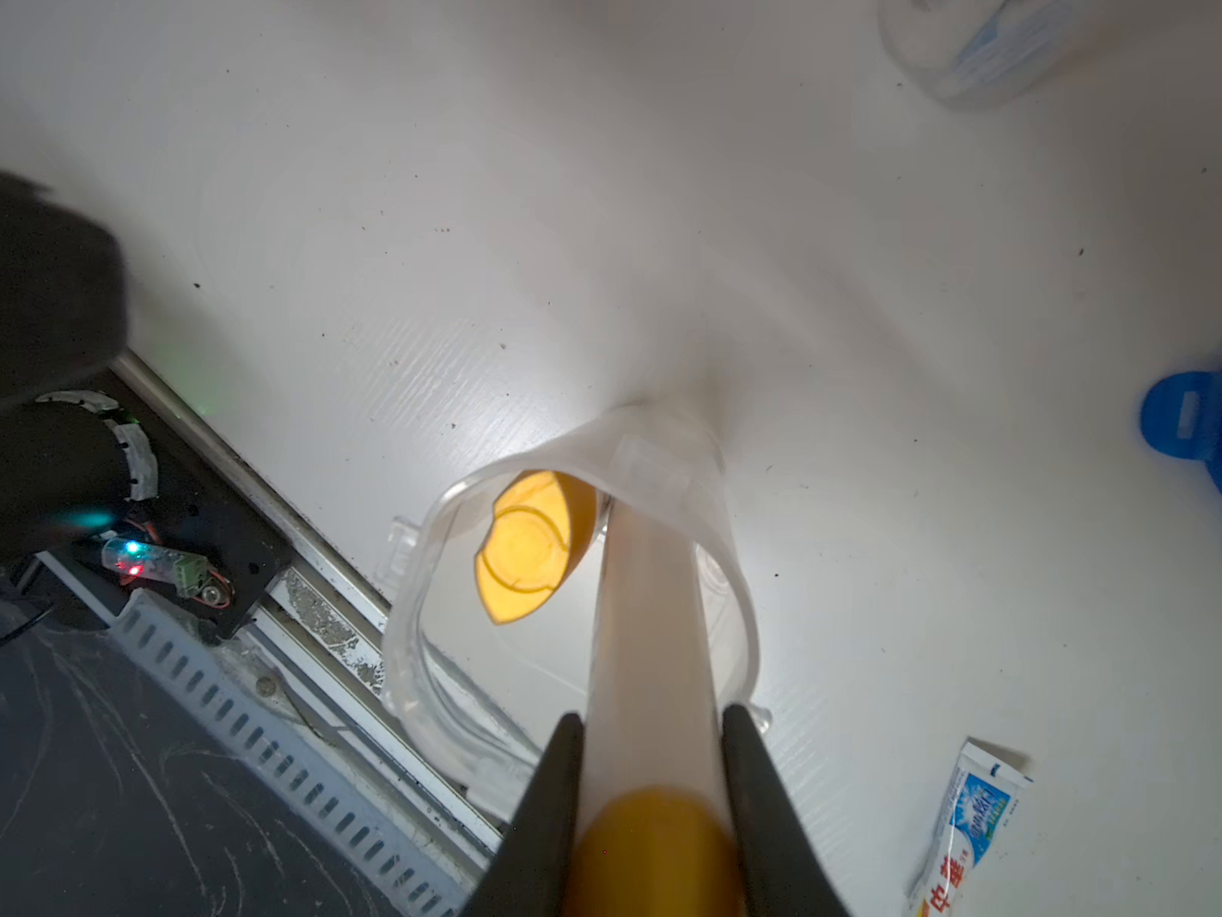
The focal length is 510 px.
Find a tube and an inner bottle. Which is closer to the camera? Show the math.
Tube: at (966, 827), depth ≈ 25.6 cm
Inner bottle: at (525, 547), depth ≈ 12.9 cm
Compare the depths: 12.9 < 25.6
Closer to the camera: inner bottle
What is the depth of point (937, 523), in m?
0.23
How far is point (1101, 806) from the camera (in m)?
0.25
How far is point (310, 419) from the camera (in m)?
0.25
